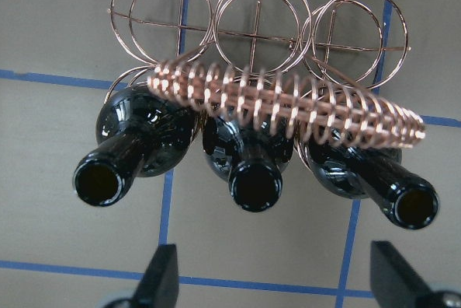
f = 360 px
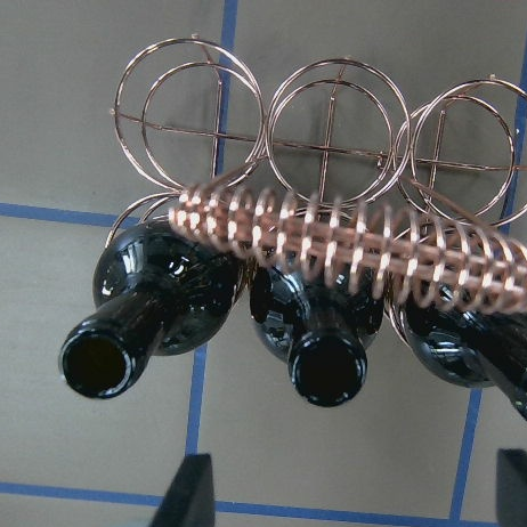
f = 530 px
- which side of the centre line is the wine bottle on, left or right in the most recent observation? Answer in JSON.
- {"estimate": "left"}
